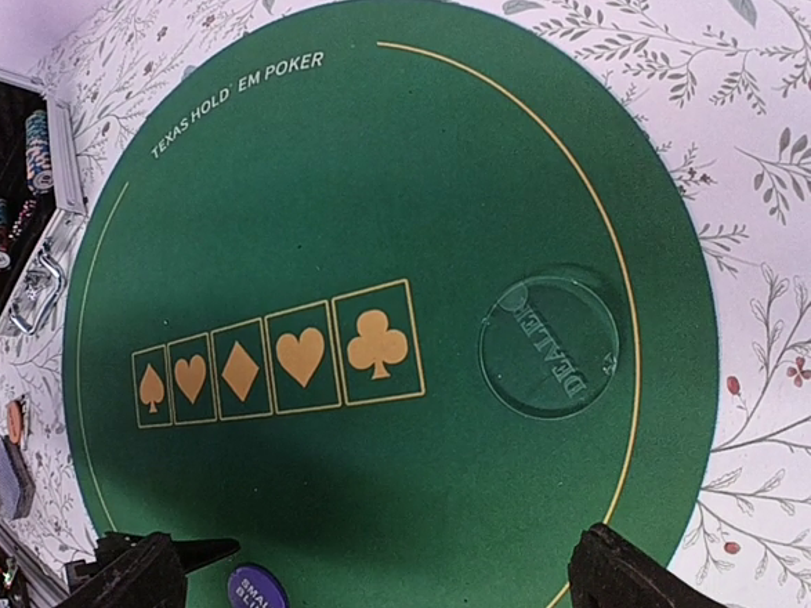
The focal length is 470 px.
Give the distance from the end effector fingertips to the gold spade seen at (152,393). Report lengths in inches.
10.4 inches
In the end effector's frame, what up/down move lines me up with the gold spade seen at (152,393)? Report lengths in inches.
down: 3.5 inches
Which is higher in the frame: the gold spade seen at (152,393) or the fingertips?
the gold spade seen at (152,393)
